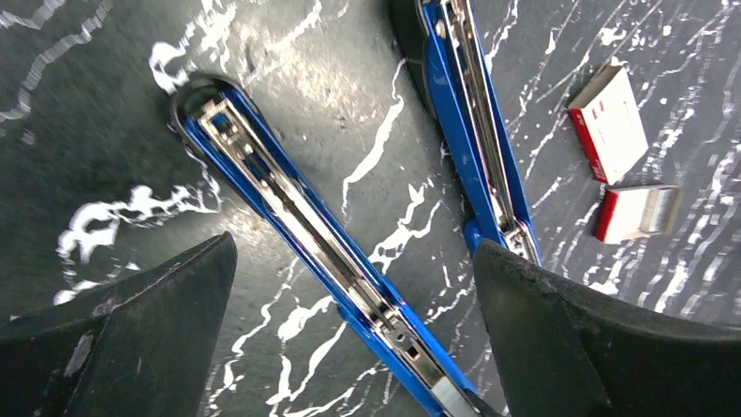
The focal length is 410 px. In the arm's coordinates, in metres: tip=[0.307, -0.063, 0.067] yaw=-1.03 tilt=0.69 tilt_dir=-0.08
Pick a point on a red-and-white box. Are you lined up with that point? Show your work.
Red-and-white box: at (602, 110)
Spot straight below the gripper: (322, 217)
Offset right in the image ≈ 0.187 m
Offset up in the image ≈ 0.034 m
Image right, in the arm's axes = (cos(yaw), sin(yaw)) = (cos(-1.03), sin(-1.03)) = (0.515, -0.857)
Image up, in the arm's axes = (-sin(yaw), cos(yaw)) = (0.857, 0.515)
Move = offset right × image right + offset up × image up = 0.187 × (0.515, -0.857) + 0.034 × (0.857, 0.515) = (0.125, -0.143) m
New position = tip + move = (0.307, -0.063) + (0.125, -0.143) = (0.432, -0.206) m
Distance to move = √(0.125² + (-0.143)²) = 0.190 m
Lined up (within 0.02 m)? 0.190 ≥ 0.02, so no
